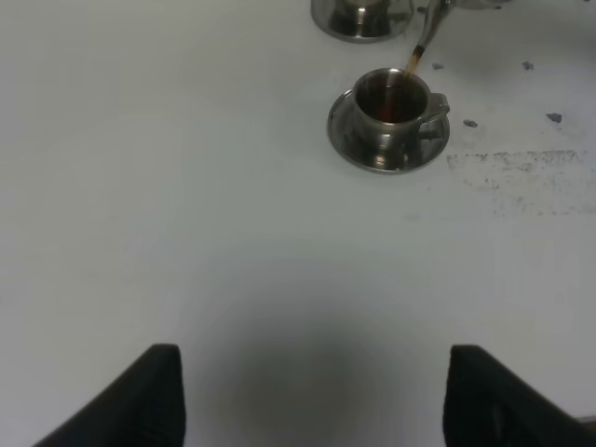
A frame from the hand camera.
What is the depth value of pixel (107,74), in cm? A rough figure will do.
49
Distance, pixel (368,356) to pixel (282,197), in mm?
135
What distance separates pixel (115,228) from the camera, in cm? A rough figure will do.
41
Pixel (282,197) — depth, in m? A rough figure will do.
0.42
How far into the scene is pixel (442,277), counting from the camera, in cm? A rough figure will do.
39
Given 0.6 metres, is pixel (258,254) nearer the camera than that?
yes
